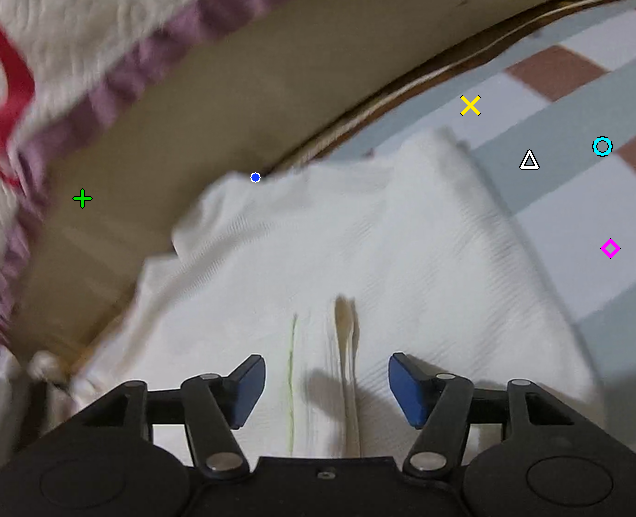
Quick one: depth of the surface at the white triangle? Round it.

The camera is 8 inches from the surface at the white triangle.

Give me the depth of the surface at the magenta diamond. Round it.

About 5 inches.

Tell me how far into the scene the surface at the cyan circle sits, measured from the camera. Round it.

It's about 6 inches away.

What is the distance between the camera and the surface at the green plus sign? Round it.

The camera is 13 inches from the surface at the green plus sign.

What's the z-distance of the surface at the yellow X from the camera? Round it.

I'd say 10 inches.

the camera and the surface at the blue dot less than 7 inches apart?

nope

